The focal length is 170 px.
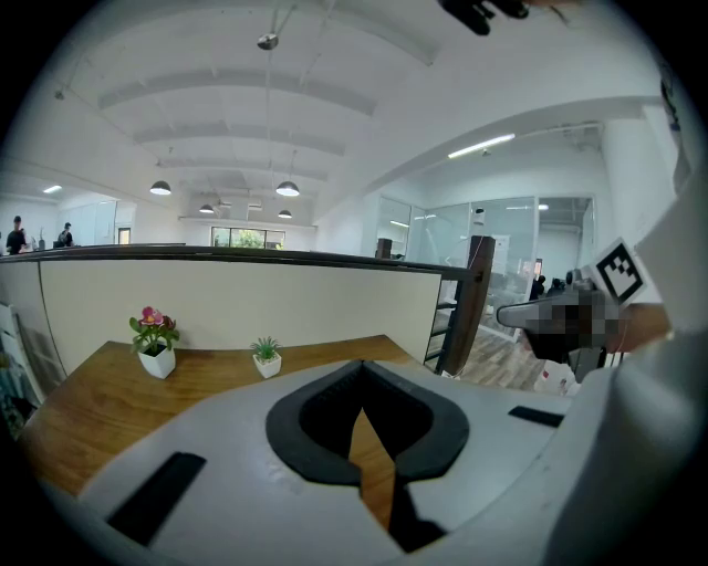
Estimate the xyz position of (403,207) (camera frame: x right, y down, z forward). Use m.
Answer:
(1.024, -1.605, 3.453)

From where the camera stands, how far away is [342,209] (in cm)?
374.0

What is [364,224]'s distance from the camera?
122.64 inches

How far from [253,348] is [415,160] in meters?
2.23

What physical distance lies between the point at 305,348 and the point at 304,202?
5.14 m

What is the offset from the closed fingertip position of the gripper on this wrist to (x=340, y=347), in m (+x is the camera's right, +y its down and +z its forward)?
(-0.061, 0.161, 0.388)

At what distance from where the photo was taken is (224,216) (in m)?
4.08

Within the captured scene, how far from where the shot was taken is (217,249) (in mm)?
374

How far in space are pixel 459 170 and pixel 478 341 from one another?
308.6cm

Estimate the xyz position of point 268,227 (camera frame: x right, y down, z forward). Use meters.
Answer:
(-2.562, -1.516, 4.370)

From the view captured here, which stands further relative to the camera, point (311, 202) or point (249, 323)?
point (311, 202)

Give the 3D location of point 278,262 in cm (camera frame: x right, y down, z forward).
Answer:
(-20.9, -4.5, 41.7)

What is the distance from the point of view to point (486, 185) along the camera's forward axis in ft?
7.36

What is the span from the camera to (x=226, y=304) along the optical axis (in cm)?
37.1

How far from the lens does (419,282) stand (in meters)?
0.65

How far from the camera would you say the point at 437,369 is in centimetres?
107.3

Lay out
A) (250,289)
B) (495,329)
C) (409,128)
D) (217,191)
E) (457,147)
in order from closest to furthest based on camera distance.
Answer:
(250,289) → (457,147) → (409,128) → (495,329) → (217,191)

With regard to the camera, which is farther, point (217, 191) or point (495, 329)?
point (217, 191)

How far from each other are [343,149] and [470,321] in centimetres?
375.9

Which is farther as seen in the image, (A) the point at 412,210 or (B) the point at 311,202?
(B) the point at 311,202

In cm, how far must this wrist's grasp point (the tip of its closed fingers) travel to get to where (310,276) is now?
38.3

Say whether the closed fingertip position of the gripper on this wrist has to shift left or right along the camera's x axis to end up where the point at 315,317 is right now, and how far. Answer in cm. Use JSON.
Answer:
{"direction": "left", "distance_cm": 13.3}

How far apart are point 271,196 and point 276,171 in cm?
93.0

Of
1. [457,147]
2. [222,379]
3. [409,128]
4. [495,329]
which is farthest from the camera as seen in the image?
[495,329]

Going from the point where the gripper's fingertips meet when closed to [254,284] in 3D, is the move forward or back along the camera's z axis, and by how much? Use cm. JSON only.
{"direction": "forward", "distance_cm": 28.9}

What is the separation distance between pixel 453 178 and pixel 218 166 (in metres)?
5.42

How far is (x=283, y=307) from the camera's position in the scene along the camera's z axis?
0.44 m
